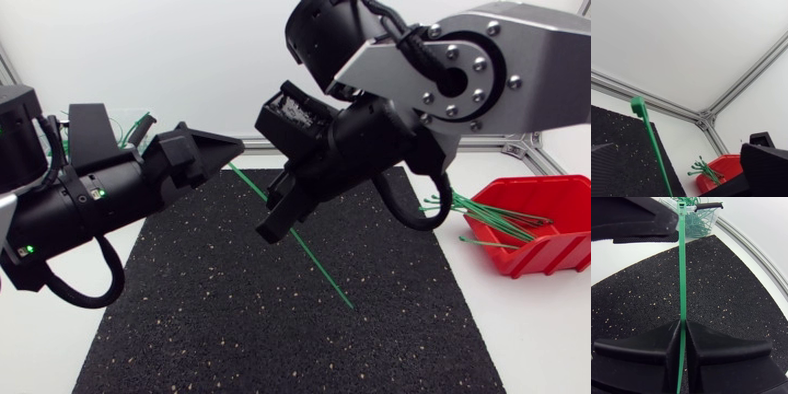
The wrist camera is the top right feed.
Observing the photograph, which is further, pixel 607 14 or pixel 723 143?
pixel 723 143

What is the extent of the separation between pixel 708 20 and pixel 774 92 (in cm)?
42.9

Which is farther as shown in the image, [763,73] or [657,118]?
[763,73]

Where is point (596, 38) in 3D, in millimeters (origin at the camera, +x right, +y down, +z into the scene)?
(-243, -158, 503)

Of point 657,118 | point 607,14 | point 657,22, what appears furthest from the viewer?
point 657,118

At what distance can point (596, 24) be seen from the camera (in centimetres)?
47.9

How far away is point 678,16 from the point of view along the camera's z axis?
573mm

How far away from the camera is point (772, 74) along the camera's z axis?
87.3 centimetres

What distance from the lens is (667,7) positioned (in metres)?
0.54

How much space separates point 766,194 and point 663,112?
72.4 centimetres

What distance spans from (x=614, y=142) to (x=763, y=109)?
630mm

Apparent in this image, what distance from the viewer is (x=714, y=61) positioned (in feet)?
2.54

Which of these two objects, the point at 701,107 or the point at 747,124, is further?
the point at 701,107

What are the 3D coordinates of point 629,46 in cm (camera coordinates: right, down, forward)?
(-16.8, -14.7, 57.4)

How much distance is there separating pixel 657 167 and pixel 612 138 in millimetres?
136

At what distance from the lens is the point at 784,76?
0.84 metres

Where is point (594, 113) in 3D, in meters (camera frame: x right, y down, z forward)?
(-0.228, 0.036, 0.475)

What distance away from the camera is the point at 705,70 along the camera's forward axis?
79.4cm

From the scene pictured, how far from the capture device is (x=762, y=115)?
0.86 m

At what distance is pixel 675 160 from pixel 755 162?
0.56m

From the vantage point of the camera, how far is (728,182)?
15.9 cm

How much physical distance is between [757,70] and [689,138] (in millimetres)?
415

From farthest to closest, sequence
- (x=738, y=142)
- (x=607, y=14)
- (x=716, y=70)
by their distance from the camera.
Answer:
(x=738, y=142), (x=716, y=70), (x=607, y=14)
